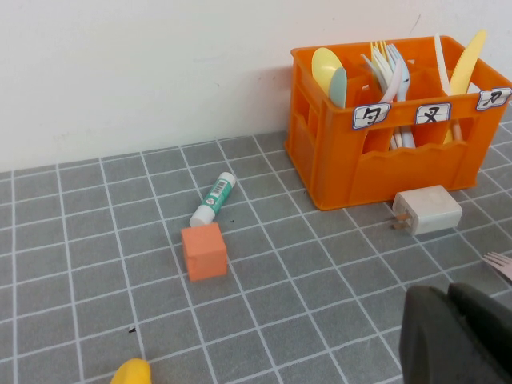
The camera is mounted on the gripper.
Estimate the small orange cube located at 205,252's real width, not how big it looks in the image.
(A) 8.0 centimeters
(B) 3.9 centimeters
(B) 3.9 centimeters

